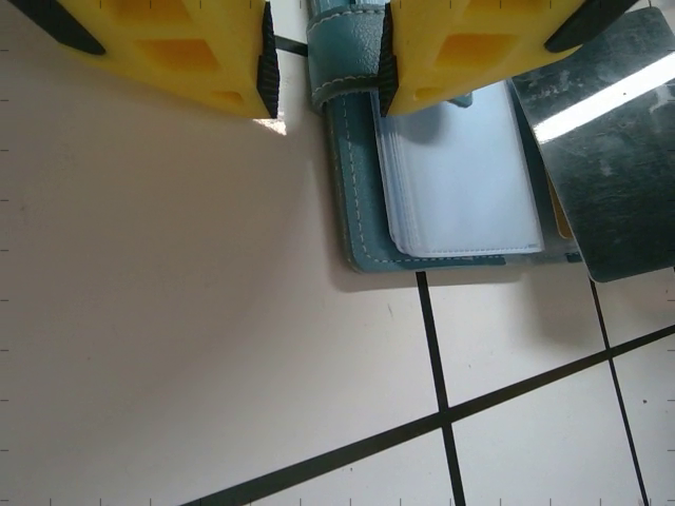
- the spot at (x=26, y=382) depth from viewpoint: 6.3 cm.
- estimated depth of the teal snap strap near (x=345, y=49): 9.8 cm.
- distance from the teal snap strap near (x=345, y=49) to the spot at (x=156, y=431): 9.0 cm.
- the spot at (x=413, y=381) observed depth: 10.7 cm.
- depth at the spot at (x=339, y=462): 9.0 cm.
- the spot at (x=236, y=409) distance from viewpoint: 8.0 cm.
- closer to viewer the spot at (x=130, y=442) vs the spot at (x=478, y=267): The spot at (x=130, y=442).
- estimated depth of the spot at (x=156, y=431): 7.2 cm.
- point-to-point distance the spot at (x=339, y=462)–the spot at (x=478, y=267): 7.3 cm.
